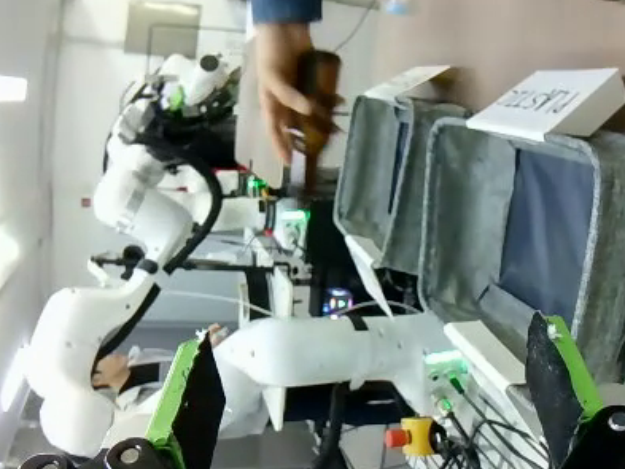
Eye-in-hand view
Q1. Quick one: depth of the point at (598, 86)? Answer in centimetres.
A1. 42.1 centimetres

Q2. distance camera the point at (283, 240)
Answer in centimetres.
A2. 210.0 centimetres

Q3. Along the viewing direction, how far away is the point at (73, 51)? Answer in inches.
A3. 202.2 inches

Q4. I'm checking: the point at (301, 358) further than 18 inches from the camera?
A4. yes

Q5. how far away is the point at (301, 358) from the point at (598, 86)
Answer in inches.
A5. 23.9 inches

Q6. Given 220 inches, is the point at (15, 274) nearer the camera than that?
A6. yes

